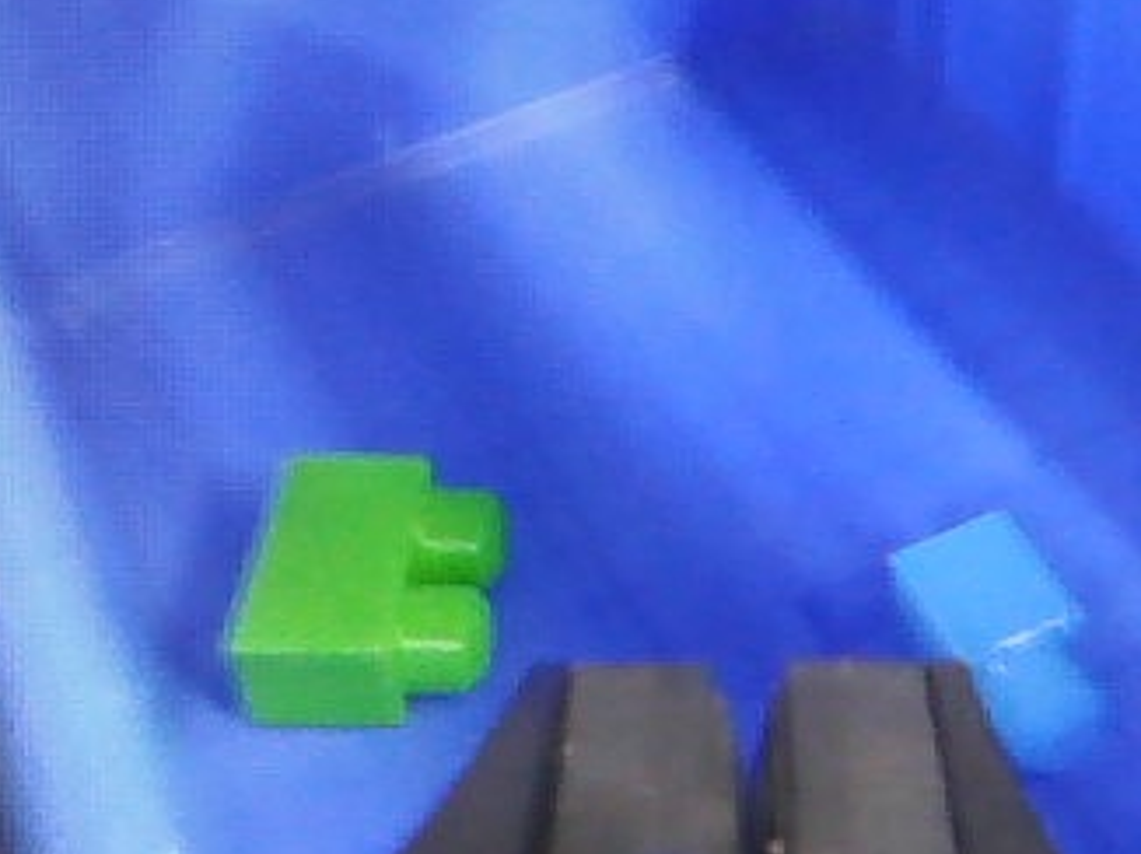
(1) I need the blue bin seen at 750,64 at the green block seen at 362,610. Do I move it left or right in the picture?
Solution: Left.
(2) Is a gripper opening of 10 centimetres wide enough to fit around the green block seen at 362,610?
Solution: Yes.
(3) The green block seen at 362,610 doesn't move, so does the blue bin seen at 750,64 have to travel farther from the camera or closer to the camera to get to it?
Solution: Closer.
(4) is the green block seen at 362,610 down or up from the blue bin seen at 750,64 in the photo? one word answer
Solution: Down.
